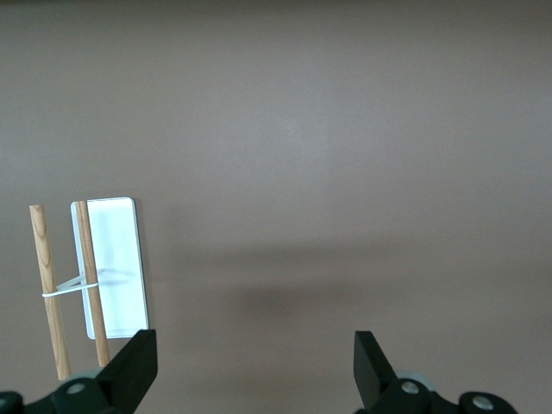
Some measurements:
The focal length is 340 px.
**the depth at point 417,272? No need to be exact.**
Roughly 55 cm.

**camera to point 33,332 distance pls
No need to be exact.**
Roughly 58 cm.

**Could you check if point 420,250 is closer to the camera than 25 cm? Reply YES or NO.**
NO.

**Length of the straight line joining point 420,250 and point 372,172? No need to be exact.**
Roughly 15 cm.

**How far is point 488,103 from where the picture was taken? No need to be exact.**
Roughly 52 cm.

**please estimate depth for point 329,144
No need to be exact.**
Roughly 53 cm.

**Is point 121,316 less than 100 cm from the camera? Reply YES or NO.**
YES.

